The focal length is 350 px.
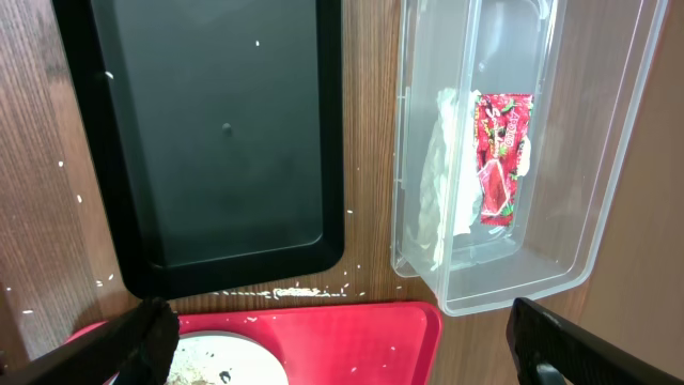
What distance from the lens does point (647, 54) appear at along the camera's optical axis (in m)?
0.304

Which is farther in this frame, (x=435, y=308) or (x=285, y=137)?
(x=435, y=308)

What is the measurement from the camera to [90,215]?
285 mm

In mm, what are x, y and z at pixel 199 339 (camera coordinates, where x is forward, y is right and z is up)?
(341, -142, -145)

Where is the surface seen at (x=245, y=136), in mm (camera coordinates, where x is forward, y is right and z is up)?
(304, -86, 50)

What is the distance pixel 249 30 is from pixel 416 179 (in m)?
0.200

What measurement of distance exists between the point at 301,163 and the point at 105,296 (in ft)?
0.703

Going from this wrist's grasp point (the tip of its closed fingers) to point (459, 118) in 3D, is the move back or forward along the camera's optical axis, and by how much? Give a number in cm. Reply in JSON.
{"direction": "forward", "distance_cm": 15.9}

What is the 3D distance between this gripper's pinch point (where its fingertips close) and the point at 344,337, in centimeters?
34.3

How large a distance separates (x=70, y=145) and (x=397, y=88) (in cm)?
28.1

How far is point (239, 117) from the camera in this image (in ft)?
0.976

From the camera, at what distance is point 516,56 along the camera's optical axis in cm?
36.7

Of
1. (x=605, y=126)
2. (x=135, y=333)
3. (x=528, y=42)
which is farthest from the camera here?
(x=528, y=42)

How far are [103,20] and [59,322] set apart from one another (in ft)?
0.845

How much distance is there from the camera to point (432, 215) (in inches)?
12.45

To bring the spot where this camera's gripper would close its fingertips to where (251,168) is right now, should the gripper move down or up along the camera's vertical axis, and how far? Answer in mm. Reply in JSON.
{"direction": "up", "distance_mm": 56}

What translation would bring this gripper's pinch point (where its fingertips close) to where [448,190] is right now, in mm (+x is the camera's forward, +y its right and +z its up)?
(180, 84, 36)

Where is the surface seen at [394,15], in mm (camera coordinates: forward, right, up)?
(316, 47, 163)

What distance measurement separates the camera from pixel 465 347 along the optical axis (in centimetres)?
49.3

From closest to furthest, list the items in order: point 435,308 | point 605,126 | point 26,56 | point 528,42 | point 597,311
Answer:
point 26,56, point 605,126, point 528,42, point 435,308, point 597,311

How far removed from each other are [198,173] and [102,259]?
11.2cm

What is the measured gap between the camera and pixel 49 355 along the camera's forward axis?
0.063m

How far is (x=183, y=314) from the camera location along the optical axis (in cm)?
33.8

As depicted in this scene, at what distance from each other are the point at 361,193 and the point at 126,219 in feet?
0.705

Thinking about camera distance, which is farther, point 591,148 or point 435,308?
point 435,308

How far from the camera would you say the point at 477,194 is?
360mm

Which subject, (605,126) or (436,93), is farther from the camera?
(605,126)
